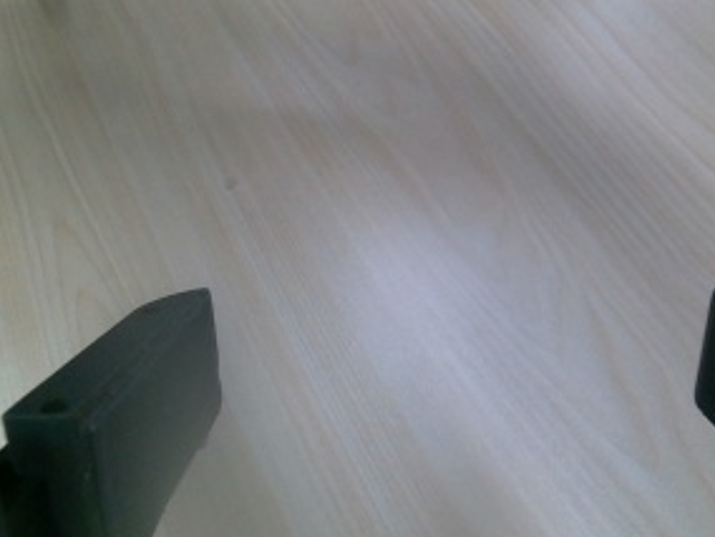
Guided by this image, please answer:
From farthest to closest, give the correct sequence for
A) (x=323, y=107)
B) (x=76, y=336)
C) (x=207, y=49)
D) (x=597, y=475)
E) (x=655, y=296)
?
(x=207, y=49) → (x=323, y=107) → (x=76, y=336) → (x=655, y=296) → (x=597, y=475)

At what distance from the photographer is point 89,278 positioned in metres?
0.26

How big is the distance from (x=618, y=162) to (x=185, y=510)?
0.787 feet

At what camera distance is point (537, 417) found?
208mm

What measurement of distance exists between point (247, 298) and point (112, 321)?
59mm

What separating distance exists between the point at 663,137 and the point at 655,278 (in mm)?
77

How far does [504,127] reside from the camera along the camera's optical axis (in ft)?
0.87

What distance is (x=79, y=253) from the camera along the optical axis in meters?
0.26

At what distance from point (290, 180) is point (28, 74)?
162mm

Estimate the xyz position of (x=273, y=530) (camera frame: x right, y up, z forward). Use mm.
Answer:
(-31, -97, 203)

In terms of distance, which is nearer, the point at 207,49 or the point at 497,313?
the point at 497,313

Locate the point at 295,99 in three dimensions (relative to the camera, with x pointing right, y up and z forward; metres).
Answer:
(-0.031, 0.087, 0.286)

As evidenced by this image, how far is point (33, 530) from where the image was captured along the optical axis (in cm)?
6.5

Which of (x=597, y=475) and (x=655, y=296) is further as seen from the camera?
(x=655, y=296)

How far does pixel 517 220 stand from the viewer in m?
0.24

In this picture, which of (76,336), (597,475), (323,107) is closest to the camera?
(597,475)

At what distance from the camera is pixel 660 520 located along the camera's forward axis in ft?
0.62

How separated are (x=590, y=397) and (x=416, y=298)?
8.1 centimetres

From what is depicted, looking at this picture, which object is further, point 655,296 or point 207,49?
point 207,49

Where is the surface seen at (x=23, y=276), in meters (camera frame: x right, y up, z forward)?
(-0.149, -0.004, 0.259)

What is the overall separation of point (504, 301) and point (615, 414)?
0.06 m

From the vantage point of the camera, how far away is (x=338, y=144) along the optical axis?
0.890ft

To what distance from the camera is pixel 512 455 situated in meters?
0.20
